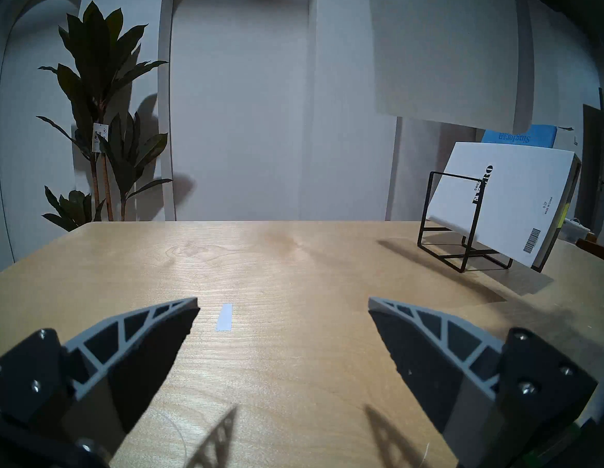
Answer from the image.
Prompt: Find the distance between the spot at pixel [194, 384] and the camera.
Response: The camera is 16.9 centimeters from the spot at pixel [194, 384].

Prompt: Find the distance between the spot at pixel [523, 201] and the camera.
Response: The camera is 31.2 centimeters from the spot at pixel [523, 201].

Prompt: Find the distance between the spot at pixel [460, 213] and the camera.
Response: The camera is 41.3 centimeters from the spot at pixel [460, 213].

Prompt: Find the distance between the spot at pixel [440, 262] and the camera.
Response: The camera is 41.1 centimeters from the spot at pixel [440, 262].

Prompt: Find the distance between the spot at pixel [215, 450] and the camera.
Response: The camera is 12.5 centimeters from the spot at pixel [215, 450].

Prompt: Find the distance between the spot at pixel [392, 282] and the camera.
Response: The camera is 33.7 centimeters from the spot at pixel [392, 282].

